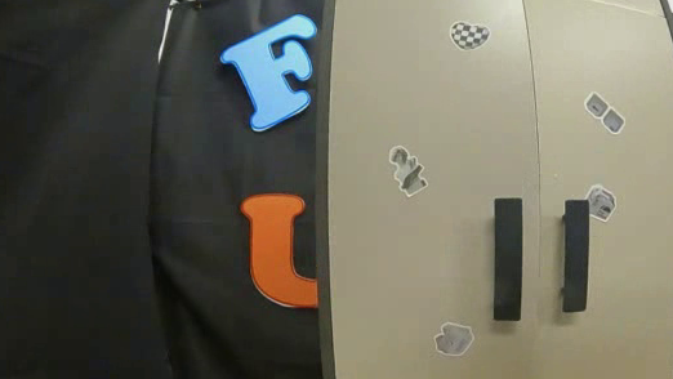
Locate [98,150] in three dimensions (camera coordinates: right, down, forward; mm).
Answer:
(-582, -120, 882)

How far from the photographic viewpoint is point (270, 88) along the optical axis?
1105mm

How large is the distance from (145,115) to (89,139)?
0.196m

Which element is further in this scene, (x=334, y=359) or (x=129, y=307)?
(x=129, y=307)

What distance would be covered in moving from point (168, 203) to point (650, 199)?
3.480 ft

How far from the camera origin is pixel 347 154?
1.568ft

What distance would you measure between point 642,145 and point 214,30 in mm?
1158

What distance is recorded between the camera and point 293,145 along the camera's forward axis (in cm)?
108.1

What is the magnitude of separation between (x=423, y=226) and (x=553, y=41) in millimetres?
292

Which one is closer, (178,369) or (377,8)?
(377,8)

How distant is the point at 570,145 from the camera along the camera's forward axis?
0.397m

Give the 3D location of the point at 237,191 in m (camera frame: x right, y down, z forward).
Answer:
(-0.264, 0.002, 1.079)

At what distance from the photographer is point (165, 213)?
1.047 meters

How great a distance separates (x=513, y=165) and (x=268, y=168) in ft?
2.570

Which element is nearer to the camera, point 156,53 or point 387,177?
point 387,177

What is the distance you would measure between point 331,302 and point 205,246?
0.673 m

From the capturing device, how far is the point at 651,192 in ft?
1.282

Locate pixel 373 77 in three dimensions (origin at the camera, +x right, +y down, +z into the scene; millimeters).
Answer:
(39, -150, 472)

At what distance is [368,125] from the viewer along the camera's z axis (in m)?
0.469

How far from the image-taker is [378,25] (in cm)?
47.7

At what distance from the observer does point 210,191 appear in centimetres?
107.0
